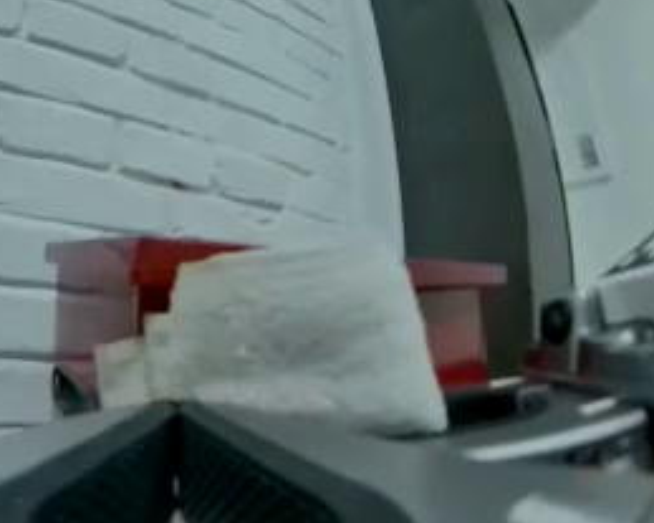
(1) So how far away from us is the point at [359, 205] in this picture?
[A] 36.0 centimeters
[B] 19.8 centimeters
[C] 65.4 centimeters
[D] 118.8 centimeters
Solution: C
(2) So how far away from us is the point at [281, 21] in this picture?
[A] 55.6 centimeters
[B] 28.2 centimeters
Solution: A
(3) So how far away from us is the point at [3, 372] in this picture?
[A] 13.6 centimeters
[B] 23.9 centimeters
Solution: B
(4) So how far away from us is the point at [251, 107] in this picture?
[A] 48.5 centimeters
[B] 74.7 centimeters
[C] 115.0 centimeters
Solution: A
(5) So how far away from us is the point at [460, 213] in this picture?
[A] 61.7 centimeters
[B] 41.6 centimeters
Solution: A
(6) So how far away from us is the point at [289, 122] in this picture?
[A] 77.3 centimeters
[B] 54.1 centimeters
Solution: B
